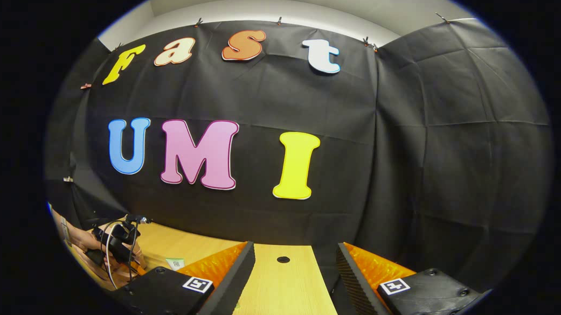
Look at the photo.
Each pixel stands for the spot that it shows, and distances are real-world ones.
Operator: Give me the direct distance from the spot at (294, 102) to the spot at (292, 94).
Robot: 0.044 m.
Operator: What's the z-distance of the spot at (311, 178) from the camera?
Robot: 0.696 m.
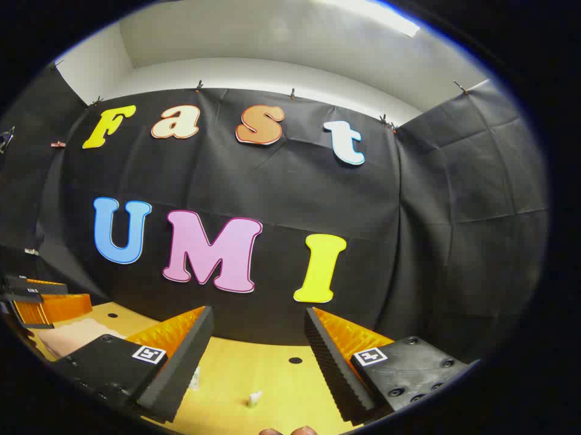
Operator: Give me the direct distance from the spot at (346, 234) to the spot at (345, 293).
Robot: 0.265 m.
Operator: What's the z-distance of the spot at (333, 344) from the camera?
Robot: 0.082 m.
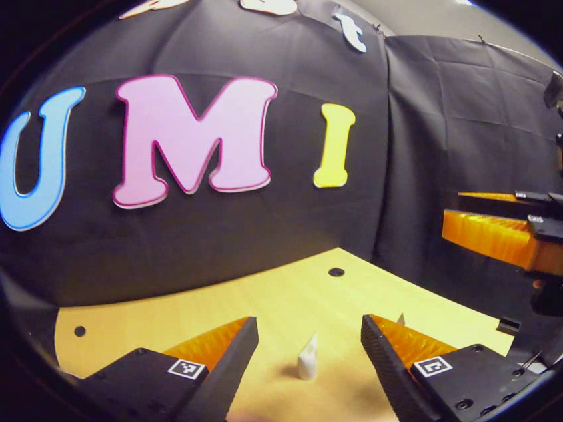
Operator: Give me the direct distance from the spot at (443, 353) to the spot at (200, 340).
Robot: 0.130 m.
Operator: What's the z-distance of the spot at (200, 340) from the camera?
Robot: 0.096 m.
